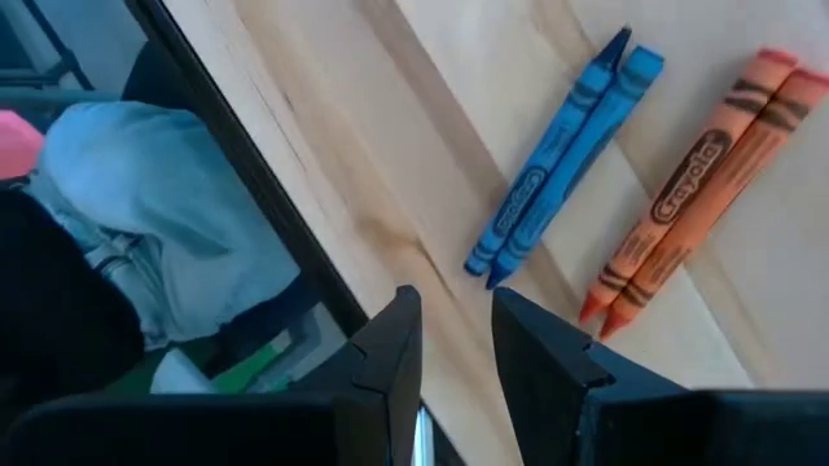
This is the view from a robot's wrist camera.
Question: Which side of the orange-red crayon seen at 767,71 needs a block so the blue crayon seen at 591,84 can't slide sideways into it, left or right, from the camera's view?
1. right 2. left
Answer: 2

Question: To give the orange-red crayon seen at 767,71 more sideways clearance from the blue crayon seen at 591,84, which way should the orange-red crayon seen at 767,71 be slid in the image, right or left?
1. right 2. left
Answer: 1

